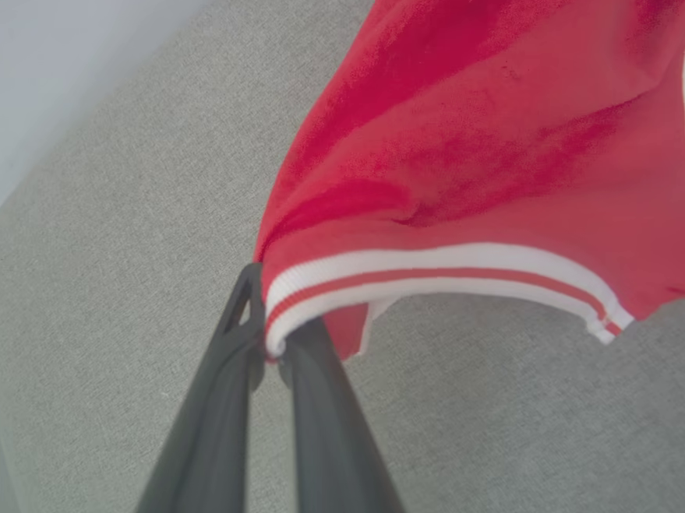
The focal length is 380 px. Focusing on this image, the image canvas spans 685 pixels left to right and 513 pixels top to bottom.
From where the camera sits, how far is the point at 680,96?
20.3 cm

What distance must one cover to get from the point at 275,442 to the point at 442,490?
0.313ft

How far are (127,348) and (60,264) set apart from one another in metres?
0.11

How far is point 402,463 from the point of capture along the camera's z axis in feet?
0.71

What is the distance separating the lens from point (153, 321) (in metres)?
0.26

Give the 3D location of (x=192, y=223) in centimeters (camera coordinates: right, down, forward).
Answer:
(-11.0, -2.5, 26.9)

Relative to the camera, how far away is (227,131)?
27.8 cm

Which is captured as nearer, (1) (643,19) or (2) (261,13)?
(1) (643,19)

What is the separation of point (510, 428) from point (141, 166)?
314mm

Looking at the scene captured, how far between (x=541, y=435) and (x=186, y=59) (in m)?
0.37

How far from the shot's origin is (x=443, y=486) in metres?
0.21

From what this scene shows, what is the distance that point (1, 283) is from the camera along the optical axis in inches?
12.85

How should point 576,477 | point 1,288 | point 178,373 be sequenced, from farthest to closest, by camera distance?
point 1,288
point 178,373
point 576,477

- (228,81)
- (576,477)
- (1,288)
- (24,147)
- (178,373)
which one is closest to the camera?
(576,477)

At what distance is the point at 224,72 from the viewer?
0.962ft

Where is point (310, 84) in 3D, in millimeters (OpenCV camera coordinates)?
(-22, -123, 265)

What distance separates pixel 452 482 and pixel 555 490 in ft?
0.16

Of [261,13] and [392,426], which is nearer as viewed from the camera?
[392,426]

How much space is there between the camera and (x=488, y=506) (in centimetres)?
20.8

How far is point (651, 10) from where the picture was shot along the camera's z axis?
21.1 centimetres

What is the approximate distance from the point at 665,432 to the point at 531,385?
2.49 inches

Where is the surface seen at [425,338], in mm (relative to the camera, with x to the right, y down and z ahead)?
(45, 45, 220)

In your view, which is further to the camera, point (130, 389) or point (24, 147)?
point (24, 147)
